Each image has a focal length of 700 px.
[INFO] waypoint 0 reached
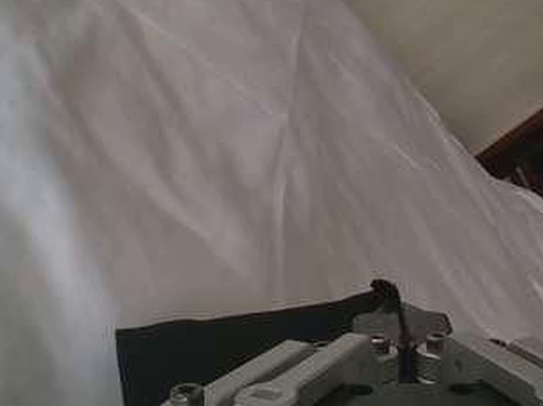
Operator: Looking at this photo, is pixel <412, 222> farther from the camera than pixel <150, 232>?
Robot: Yes
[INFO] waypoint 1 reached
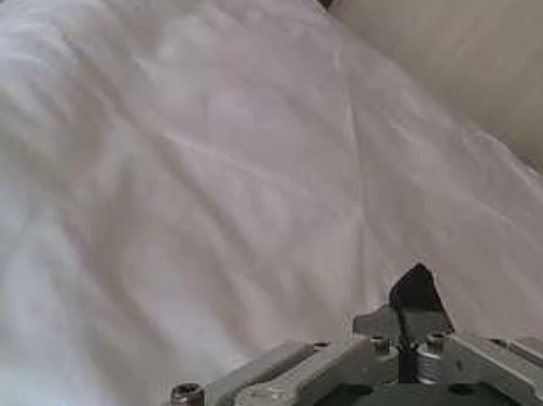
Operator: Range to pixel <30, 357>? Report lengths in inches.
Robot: 11.4 in
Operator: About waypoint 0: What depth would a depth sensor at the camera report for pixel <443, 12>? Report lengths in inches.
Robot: 131.2 in
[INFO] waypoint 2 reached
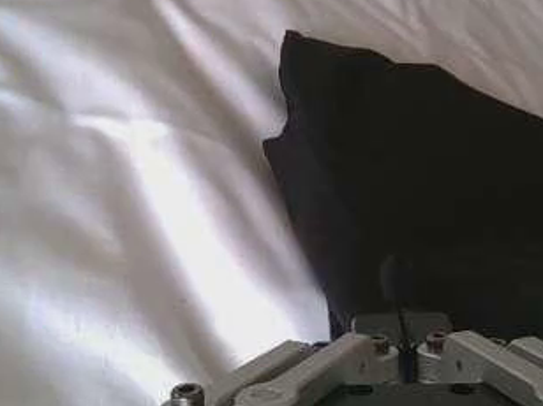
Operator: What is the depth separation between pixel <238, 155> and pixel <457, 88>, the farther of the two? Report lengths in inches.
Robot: 3.8 in
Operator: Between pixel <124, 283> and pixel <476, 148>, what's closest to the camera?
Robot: Pixel <124, 283>
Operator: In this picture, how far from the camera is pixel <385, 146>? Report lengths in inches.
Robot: 15.2 in
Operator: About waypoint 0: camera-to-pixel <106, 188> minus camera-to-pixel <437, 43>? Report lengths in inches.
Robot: -118.8 in
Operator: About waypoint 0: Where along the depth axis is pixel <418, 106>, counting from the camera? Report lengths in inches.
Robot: 53.3 in
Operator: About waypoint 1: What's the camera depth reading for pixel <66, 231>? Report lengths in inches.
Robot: 14.1 in
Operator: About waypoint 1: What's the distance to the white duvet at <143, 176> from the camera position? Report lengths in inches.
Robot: 18.1 in
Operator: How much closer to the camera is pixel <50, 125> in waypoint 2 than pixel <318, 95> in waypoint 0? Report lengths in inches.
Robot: 18.3 in
